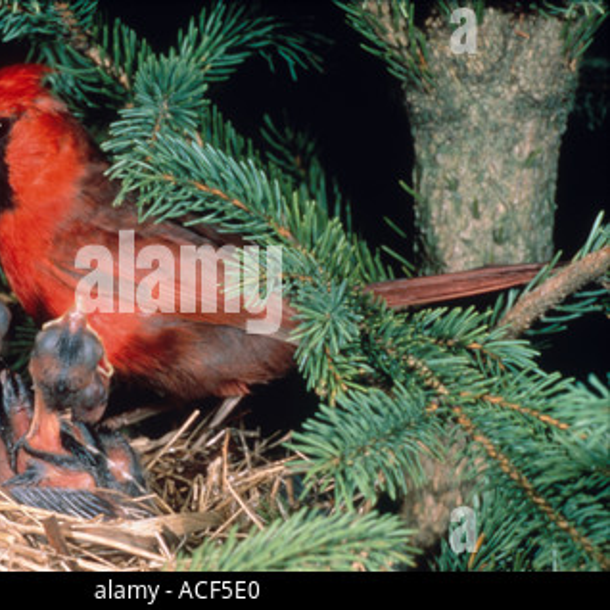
Does the camera see the spot at (534, 20) at a greater distance than the red cardinal at (83, 215)? -> No
Looking at this photo, what's the depth of the tree trunk at (490, 140)? [centimeters] -> 43
How far into the scene is the spot at (33, 273), counting from the camera? [centimeters] -> 48
